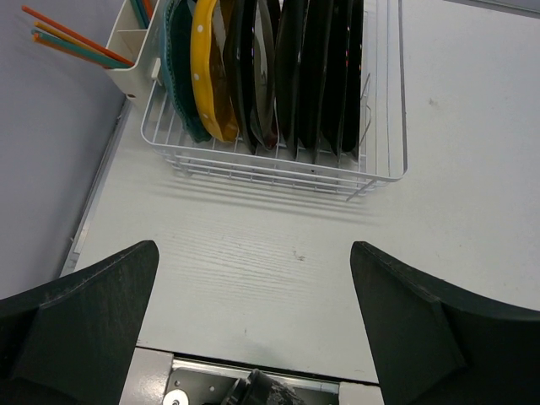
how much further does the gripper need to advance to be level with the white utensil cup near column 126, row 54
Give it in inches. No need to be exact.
12 inches

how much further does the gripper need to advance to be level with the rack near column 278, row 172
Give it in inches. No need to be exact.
9 inches

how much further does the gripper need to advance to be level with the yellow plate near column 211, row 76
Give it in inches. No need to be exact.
9 inches

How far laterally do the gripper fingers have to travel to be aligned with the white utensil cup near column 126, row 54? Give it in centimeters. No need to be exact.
left 16 centimeters

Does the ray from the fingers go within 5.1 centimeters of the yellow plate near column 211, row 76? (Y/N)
N

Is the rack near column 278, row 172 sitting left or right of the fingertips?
right

